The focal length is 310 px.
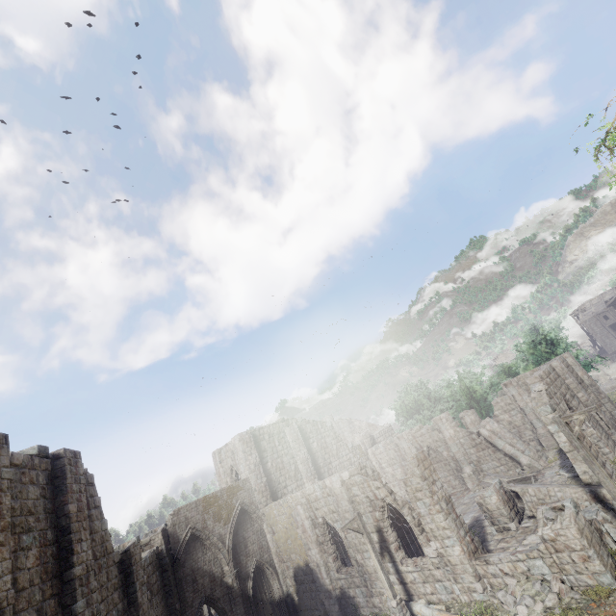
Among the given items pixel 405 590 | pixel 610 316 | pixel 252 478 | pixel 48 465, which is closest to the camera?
pixel 48 465

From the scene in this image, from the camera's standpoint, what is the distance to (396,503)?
52.1 feet

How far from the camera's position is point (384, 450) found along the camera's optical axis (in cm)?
3281

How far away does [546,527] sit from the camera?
37.0 feet

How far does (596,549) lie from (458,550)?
491cm

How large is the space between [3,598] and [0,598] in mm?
102

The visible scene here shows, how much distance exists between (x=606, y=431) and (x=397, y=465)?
1743cm

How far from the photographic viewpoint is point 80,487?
12.2 meters

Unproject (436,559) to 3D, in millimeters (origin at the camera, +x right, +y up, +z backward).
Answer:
(6000, -11753, -14383)

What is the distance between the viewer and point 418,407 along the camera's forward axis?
46.0 meters

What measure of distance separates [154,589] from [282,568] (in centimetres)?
970

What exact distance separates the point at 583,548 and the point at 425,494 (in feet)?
18.2

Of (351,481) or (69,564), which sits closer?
(69,564)

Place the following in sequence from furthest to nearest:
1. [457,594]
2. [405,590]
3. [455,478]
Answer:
[455,478] → [405,590] → [457,594]

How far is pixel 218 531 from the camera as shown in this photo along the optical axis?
21.4m

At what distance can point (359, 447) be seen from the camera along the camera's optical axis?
33.8 metres

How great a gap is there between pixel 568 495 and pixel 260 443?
21353 millimetres

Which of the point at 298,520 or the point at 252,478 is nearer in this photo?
the point at 298,520

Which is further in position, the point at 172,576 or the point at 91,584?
the point at 172,576

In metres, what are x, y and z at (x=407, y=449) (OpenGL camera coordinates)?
(9.81, -13.89, -30.34)

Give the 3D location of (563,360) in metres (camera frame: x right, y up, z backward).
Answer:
(20.70, -4.25, -24.95)

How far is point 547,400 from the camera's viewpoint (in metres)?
17.4

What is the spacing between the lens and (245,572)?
21250 millimetres
